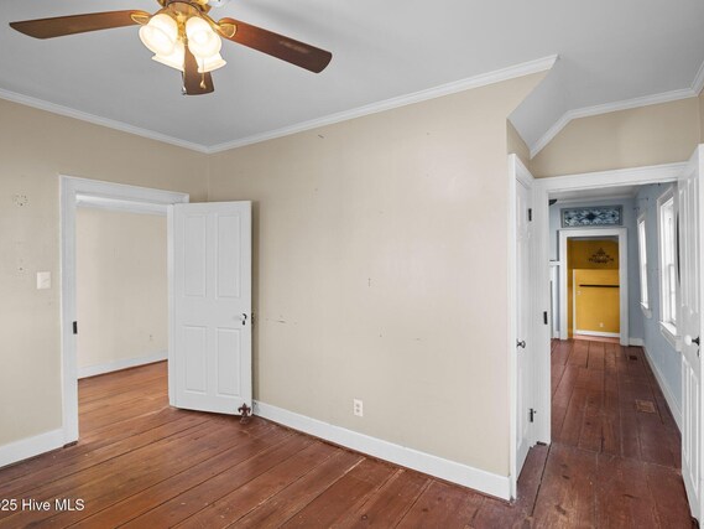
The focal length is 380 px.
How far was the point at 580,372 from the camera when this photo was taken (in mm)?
4755

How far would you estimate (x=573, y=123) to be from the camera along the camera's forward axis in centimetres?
271

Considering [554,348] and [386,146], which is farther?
[554,348]

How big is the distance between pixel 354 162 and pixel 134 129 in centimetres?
197

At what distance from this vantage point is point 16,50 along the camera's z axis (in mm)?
2147

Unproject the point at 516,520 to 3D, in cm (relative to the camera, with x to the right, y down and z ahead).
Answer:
(91, 141, 206)

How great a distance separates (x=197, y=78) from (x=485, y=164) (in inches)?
64.3

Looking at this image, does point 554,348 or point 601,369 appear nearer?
point 601,369

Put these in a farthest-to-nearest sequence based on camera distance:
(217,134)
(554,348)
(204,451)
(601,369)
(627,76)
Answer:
(554,348) > (601,369) > (217,134) > (204,451) > (627,76)

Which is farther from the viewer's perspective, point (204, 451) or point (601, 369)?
point (601, 369)

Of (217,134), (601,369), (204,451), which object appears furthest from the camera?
(601,369)

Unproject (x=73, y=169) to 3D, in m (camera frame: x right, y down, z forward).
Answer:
(-2.14, -0.74, 3.03)

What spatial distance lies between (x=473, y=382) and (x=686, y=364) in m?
1.24

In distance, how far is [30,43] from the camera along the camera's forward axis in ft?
6.83

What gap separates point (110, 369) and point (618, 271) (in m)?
8.62

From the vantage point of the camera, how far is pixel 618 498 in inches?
87.0

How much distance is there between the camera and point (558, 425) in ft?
10.6

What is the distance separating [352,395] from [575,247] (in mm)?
6772

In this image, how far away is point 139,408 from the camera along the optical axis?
3.75m

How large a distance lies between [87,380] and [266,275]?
9.61ft

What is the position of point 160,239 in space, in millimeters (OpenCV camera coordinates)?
(-2721, -353, 5546)

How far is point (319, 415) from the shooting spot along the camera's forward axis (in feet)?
10.2

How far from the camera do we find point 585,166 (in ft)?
8.71
